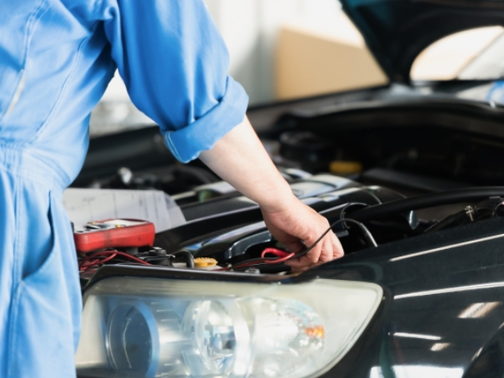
the yellow engine component at (345, 167) observed depth (m):
2.4
